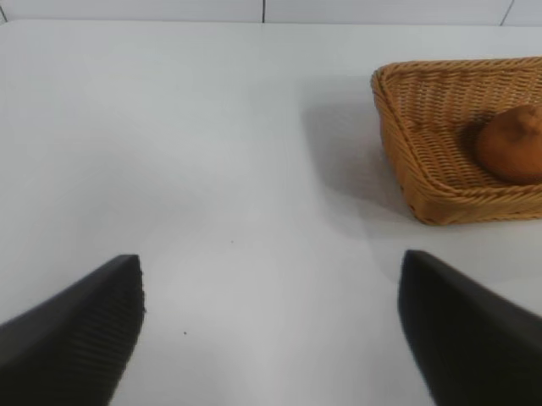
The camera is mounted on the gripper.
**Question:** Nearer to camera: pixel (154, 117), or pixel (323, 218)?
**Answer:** pixel (323, 218)

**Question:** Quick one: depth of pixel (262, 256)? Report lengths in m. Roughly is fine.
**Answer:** 0.42 meters

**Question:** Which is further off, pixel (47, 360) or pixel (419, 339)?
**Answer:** pixel (419, 339)

